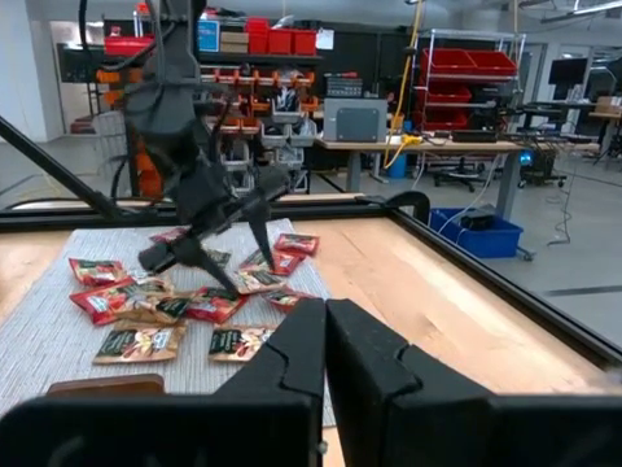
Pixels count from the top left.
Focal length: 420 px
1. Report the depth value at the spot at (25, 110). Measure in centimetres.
about 432.0 cm
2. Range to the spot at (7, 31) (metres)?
about 4.141 m
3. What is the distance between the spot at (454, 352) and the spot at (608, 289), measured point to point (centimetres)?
about 264.8 cm
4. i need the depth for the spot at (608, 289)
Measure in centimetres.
about 253.2 cm
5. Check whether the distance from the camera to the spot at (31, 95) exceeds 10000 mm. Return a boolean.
false
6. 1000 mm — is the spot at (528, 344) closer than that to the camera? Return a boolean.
true
